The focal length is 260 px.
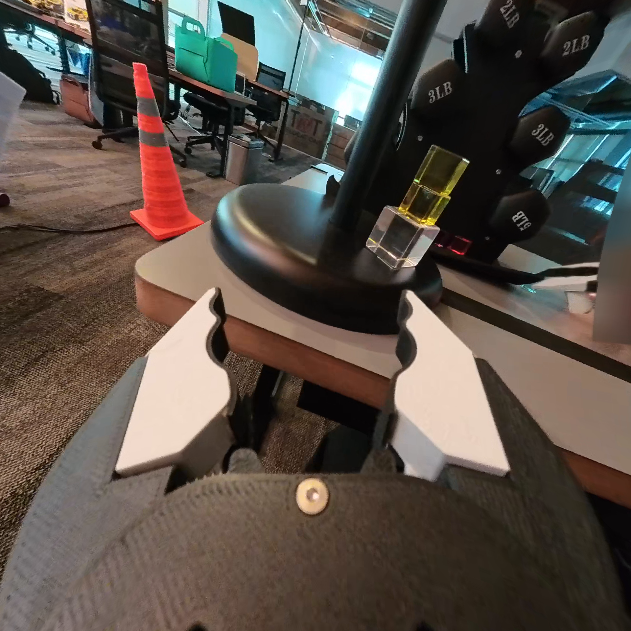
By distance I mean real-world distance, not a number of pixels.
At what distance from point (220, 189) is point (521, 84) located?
2462mm

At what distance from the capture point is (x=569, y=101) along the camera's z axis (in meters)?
4.535

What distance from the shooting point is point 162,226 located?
1469mm

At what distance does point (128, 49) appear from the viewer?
1839mm

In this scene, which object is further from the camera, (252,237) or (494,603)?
(252,237)

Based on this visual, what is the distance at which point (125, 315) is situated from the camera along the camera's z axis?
0.992 m

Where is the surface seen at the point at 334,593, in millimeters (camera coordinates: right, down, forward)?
(3, 41, 39)

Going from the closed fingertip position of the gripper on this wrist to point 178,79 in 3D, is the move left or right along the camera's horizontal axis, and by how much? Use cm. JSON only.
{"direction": "left", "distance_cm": 108.3}

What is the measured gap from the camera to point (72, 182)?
5.332 feet

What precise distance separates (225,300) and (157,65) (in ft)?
8.873

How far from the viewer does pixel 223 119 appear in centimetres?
271.7

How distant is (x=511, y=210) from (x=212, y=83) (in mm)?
2624

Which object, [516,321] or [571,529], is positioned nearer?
[571,529]

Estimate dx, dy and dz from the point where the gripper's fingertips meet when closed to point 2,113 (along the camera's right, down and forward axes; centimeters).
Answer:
(-105.4, -66.7, 74.0)

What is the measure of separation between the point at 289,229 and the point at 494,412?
7.58 inches

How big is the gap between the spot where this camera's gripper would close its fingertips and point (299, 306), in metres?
0.041

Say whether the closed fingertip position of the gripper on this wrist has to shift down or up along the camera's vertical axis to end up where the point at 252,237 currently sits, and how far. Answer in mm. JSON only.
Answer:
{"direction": "up", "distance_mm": 43}

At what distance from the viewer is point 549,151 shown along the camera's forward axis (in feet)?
1.170

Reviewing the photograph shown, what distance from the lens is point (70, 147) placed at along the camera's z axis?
2.010 meters

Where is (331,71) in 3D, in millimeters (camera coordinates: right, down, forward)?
(305, -4569, 4964)

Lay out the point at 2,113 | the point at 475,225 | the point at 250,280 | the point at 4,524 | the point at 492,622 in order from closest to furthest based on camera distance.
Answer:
the point at 492,622, the point at 250,280, the point at 475,225, the point at 4,524, the point at 2,113

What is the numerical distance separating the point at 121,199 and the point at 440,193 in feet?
6.770

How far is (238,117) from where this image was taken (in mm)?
2851

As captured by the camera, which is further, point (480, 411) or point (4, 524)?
point (4, 524)

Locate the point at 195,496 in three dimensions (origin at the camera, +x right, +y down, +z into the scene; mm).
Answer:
(-23, 34, 50)

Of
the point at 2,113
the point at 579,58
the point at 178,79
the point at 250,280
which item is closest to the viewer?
the point at 250,280

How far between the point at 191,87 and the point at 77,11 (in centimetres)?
129.2
